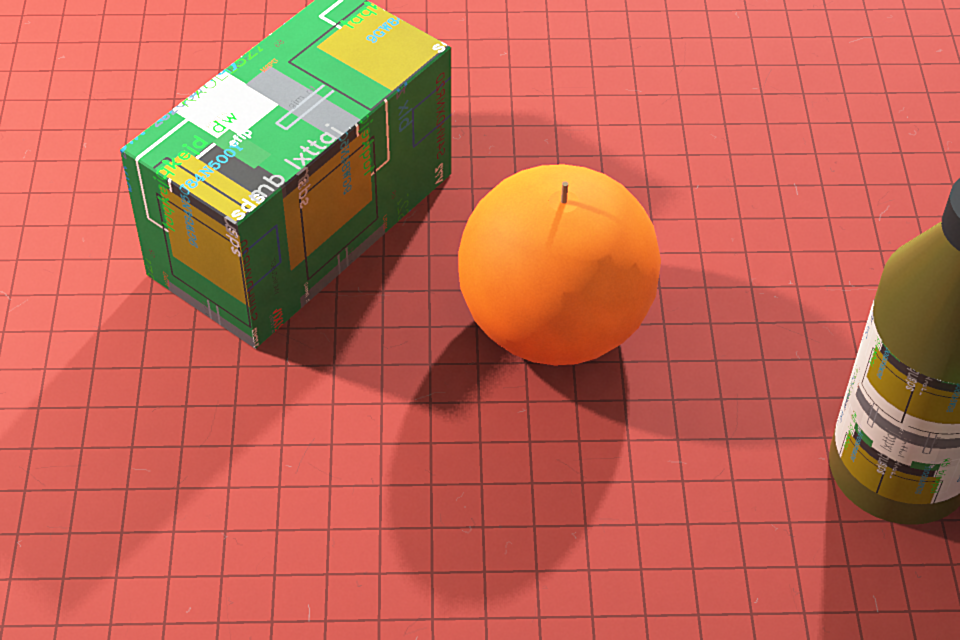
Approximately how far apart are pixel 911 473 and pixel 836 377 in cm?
8.0

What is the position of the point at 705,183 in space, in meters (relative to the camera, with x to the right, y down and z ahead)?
(0.103, -0.063, 0.790)

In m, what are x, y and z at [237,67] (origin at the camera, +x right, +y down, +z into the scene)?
(-0.101, -0.105, 0.719)

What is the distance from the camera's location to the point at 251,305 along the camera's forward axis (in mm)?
705

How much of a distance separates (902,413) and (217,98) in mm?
301

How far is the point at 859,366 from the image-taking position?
2.109 feet

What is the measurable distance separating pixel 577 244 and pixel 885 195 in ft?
0.626

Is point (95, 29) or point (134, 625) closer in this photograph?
point (134, 625)

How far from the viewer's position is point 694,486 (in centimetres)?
68.7

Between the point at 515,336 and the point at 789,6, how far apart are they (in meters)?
0.283

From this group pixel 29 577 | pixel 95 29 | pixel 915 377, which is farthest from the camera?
pixel 95 29

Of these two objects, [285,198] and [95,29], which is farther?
[95,29]

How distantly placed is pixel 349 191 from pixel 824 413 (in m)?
0.218

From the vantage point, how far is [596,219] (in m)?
0.675

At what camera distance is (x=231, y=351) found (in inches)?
28.58

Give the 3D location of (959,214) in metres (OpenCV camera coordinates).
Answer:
(0.159, -0.035, 0.570)

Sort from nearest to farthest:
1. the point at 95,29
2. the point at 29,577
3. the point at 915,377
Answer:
the point at 915,377, the point at 29,577, the point at 95,29

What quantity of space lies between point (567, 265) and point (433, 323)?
9.1 cm

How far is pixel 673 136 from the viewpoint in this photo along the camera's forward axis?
2.654 ft

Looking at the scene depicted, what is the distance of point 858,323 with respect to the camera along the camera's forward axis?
2.427 feet

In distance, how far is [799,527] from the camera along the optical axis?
675mm

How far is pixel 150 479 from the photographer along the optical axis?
685mm
